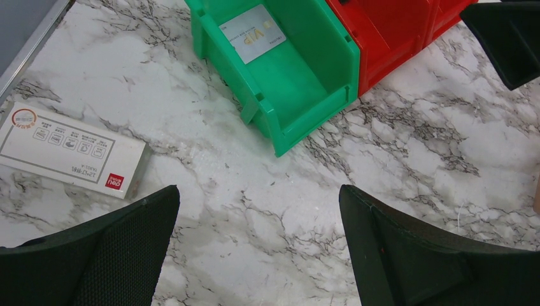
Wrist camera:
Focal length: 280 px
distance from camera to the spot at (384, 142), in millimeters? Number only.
358

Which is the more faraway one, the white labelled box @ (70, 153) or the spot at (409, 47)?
spot at (409, 47)

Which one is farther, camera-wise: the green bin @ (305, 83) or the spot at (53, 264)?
green bin @ (305, 83)

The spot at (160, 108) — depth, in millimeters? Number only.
296

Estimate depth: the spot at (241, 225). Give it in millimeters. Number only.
300

